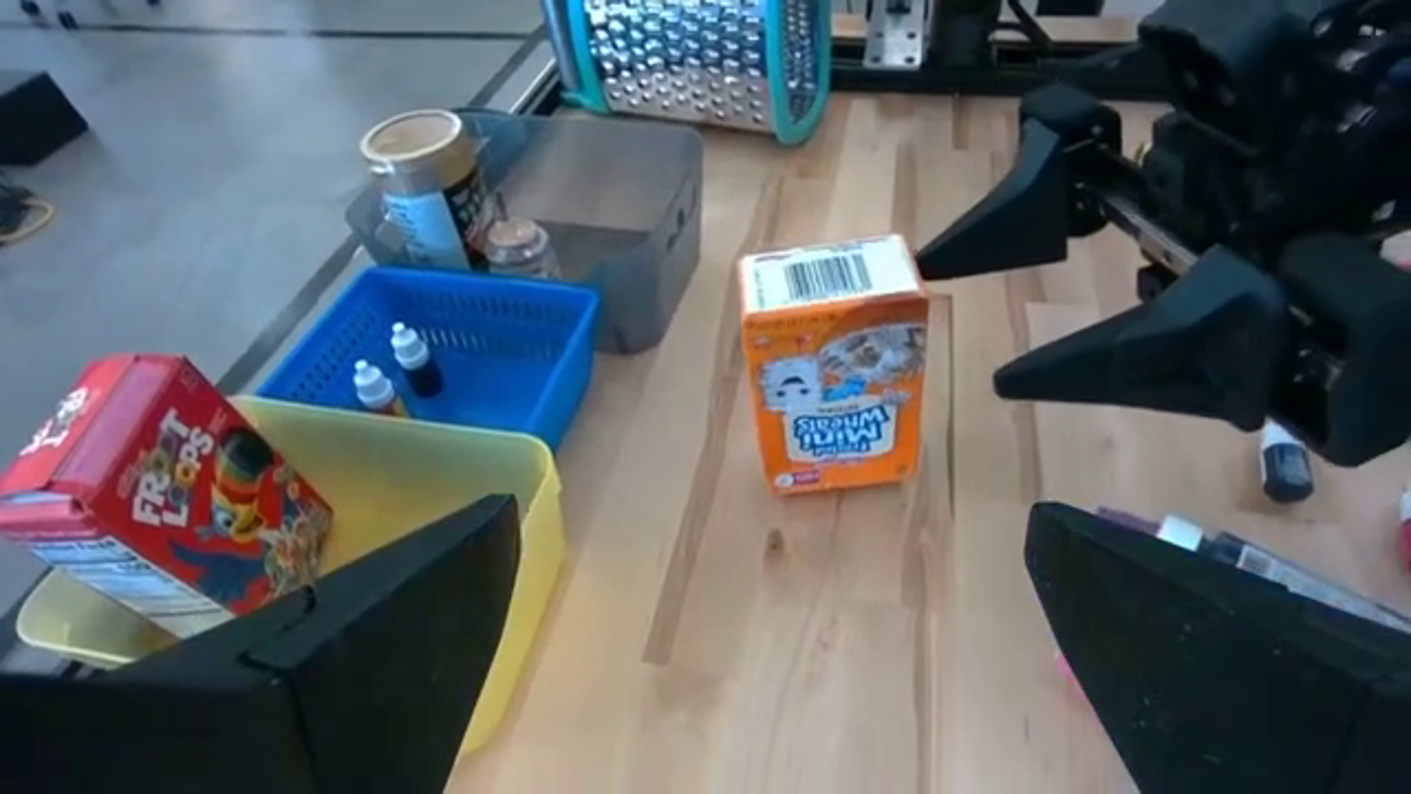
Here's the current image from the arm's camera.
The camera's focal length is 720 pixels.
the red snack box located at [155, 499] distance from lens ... 26.3 cm
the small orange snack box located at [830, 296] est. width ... 7.0 cm
